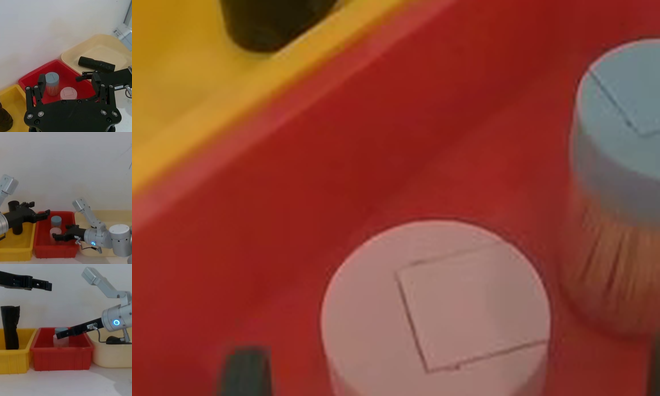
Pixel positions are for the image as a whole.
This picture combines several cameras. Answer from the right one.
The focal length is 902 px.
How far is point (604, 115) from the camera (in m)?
0.22
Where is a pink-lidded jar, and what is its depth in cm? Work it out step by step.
Location: (436, 378)
Edges: (327, 366), (546, 366)
Size in pixels = 546 - 327 = 219 px
True size ≈ 4.5 cm
Depth = focal length × true size / size in pixels = 902 × 4.5 / 219 = 18.5 cm
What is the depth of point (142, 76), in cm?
35.1
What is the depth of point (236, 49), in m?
0.36
